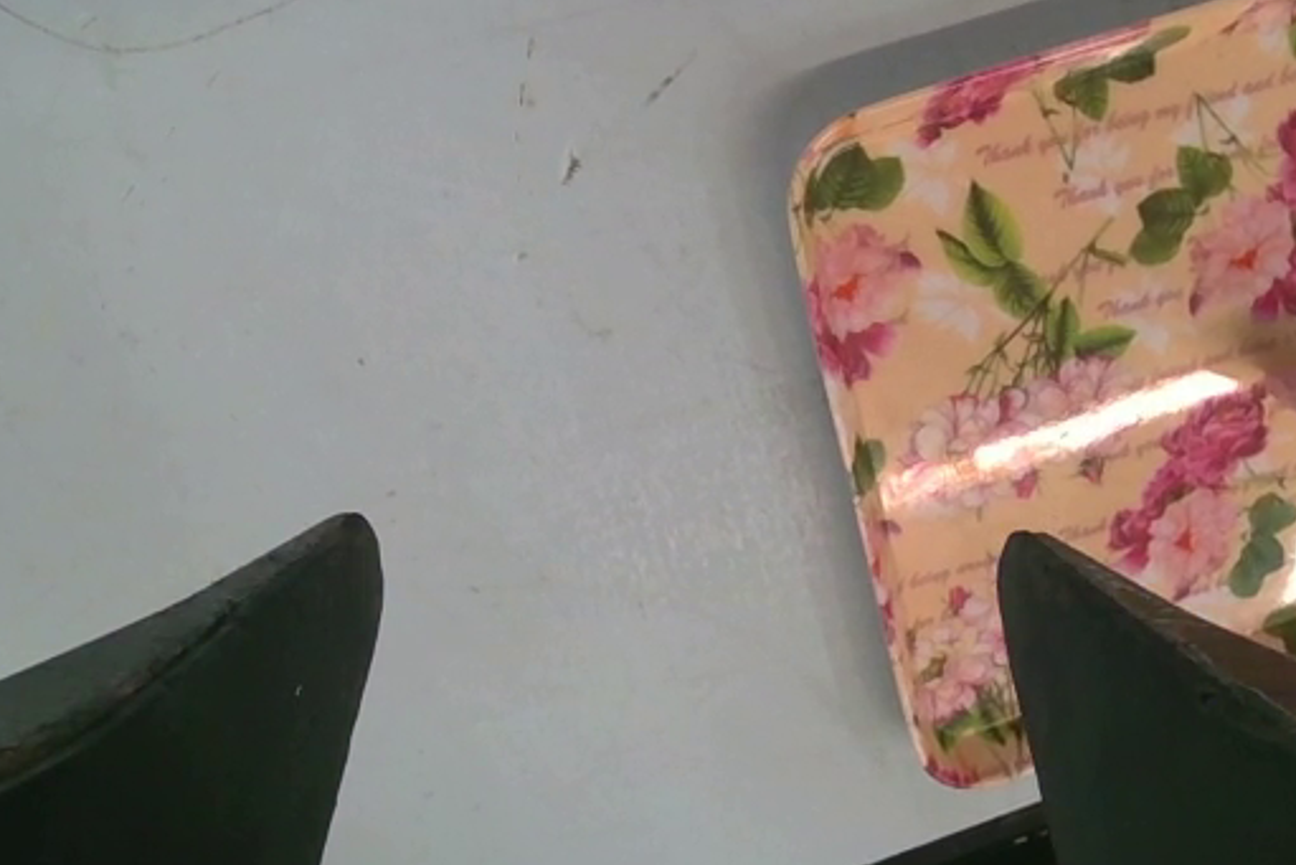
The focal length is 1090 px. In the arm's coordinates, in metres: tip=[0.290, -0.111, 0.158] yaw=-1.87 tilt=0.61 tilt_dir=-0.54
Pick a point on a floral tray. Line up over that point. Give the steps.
Floral tray: pixel (1134, 219)
Spot straight below the gripper: (594, 329)
Offset right in the image ≈ 0.151 m
Offset up in the image ≈ 0.027 m
Image right, in the arm's axes = (cos(yaw), sin(yaw)) = (cos(-1.87), sin(-1.87)) = (-0.295, -0.956)
Image up, in the arm's axes = (-sin(yaw), cos(yaw)) = (0.956, -0.295)
Move = offset right · image right + offset up · image up = 0.151 · (-0.295, -0.956) + 0.027 · (0.956, -0.295) = (-0.019, -0.152) m
New position = tip + move = (0.290, -0.111) + (-0.019, -0.152) = (0.271, -0.263) m
Length of the move = √((-0.019)² + (-0.152)²) = 0.153 m
Lined up already (within 0.02 m)? 0.153 ≥ 0.02, so no
